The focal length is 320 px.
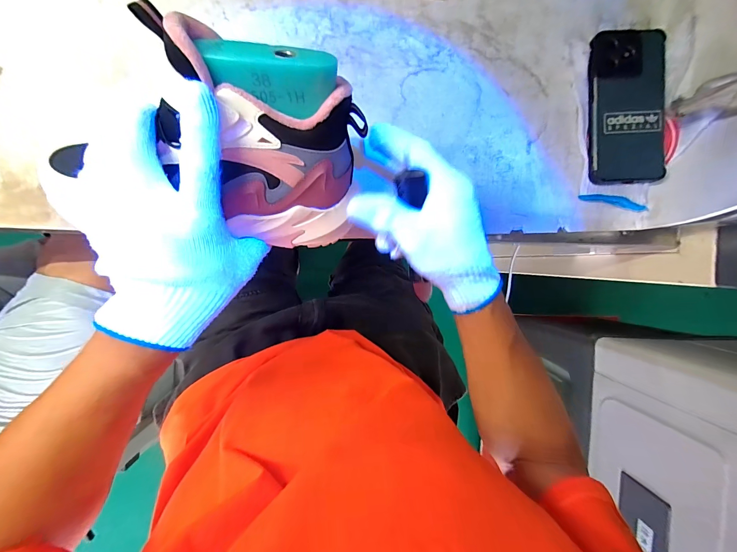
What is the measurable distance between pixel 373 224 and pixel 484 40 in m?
0.269

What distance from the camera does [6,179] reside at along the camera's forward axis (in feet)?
1.071

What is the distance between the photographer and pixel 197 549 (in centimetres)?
21.4

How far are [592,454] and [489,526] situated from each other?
2.002 ft

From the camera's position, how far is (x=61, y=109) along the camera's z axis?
1.094 ft

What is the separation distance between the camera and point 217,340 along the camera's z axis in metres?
0.445

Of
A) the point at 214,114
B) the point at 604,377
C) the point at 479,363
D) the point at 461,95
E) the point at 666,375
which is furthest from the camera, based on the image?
the point at 604,377

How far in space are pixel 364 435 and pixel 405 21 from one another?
16.86 inches

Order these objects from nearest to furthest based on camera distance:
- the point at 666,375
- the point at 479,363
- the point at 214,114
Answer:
the point at 214,114 → the point at 479,363 → the point at 666,375

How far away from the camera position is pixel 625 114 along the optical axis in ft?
1.177

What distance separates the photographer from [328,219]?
0.294m

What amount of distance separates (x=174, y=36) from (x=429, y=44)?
26.9 cm

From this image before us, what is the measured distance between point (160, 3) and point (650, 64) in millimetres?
526

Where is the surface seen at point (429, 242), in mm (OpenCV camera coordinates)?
(51, -28, 272)

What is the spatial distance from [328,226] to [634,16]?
42.4 centimetres

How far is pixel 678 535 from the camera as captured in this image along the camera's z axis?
0.486m

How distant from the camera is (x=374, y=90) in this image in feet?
1.165

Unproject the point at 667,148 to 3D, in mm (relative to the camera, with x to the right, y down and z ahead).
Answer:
(336, -143, 362)

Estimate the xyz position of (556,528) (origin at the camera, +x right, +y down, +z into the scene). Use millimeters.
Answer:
(130, 175, 223)

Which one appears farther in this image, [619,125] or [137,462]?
[137,462]

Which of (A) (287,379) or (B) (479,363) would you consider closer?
(B) (479,363)

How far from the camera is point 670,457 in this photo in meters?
0.505

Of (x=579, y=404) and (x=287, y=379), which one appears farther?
(x=579, y=404)
